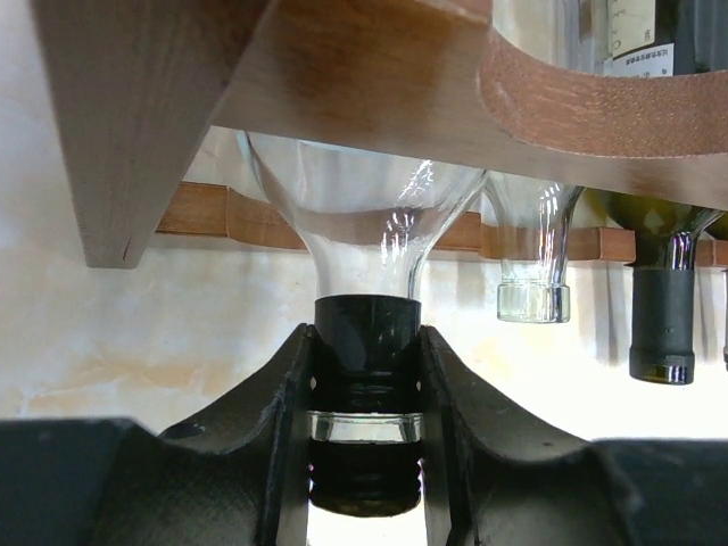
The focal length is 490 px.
Input: farther from camera: the spot at x=714, y=147 than the spot at x=634, y=50? (Y/N)
Output: N
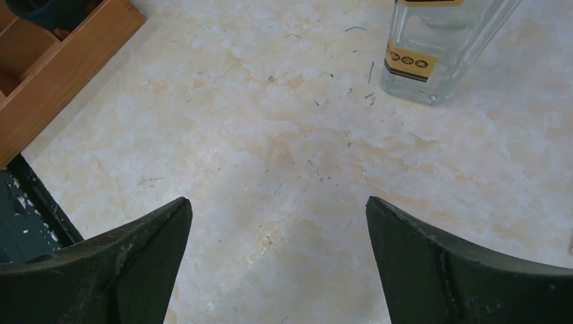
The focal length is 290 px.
Input: farther from camera: the spot at x=194, y=38 than the spot at x=493, y=106? (Y/N)
Output: Y
